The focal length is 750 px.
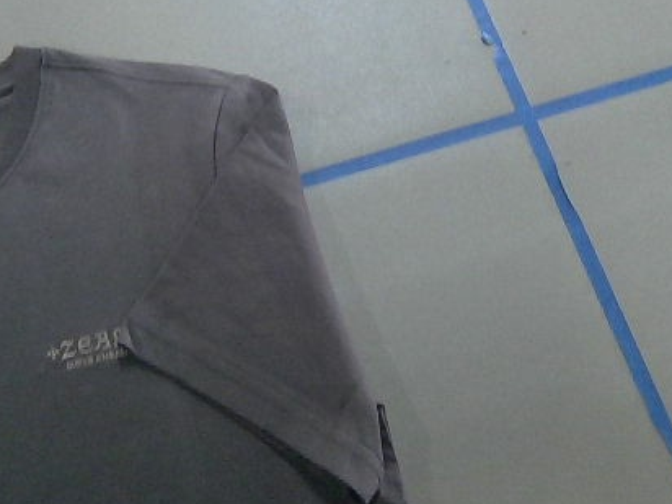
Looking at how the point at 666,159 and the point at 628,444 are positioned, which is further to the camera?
the point at 666,159

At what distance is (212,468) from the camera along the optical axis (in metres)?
0.385

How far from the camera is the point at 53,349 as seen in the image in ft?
1.361

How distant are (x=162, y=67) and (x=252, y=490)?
0.836ft

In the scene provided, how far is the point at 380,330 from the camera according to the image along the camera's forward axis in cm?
43.5

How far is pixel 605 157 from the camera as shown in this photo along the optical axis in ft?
1.519

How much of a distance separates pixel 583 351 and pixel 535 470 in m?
0.072

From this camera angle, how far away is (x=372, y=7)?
1.660ft

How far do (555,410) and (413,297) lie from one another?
0.098m

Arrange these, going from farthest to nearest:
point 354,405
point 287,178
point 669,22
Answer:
1. point 669,22
2. point 287,178
3. point 354,405

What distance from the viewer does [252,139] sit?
437 millimetres

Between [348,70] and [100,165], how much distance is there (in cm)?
17.0

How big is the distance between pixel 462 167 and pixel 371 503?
0.678 ft

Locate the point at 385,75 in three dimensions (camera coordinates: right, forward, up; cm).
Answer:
(3.2, 48.9, 11.5)

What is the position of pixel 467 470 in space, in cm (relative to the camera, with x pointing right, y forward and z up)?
(7.0, 41.4, -11.7)

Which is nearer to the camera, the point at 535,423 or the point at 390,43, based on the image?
the point at 535,423

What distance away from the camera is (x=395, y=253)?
450mm

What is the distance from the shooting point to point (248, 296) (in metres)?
0.428

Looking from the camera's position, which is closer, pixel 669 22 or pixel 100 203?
pixel 100 203

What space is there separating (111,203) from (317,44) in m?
0.172

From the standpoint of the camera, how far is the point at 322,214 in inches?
17.85

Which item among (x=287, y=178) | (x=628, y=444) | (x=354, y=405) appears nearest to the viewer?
(x=354, y=405)

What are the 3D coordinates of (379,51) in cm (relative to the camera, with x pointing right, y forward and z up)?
(2.9, 49.5, 13.3)
